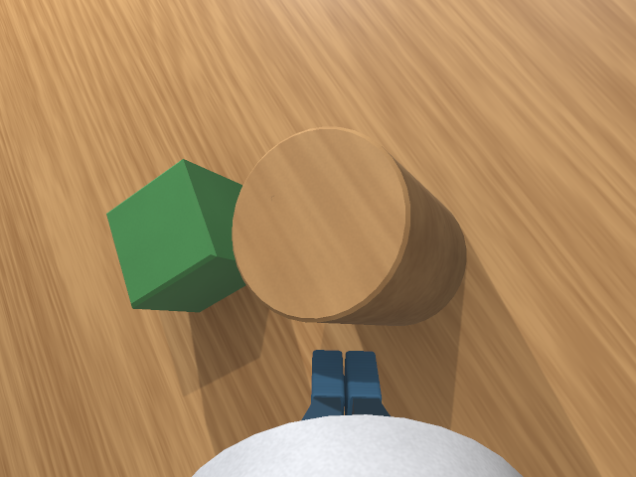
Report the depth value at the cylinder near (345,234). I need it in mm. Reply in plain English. The photo places the cylinder near (345,234) at a depth of 138 mm.
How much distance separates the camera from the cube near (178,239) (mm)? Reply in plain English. The camera is separated from the cube near (178,239) by 203 mm.
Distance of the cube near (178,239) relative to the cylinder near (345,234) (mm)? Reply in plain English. The Euclidean distance from the cylinder near (345,234) to the cube near (178,239) measures 89 mm.
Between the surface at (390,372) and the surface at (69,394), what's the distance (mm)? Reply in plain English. The segment joining the surface at (390,372) and the surface at (69,394) has a length of 178 mm.
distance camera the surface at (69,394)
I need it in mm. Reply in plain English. The range from the camera to the surface at (69,394) is 278 mm.
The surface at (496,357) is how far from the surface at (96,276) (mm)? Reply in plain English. The Euclidean distance from the surface at (96,276) to the surface at (496,357) measures 207 mm.
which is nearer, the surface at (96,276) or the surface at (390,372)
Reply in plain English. Checking the surface at (96,276) against the surface at (390,372), the one with less depth is the surface at (390,372).
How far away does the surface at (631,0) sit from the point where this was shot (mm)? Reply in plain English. The surface at (631,0) sits 187 mm from the camera.
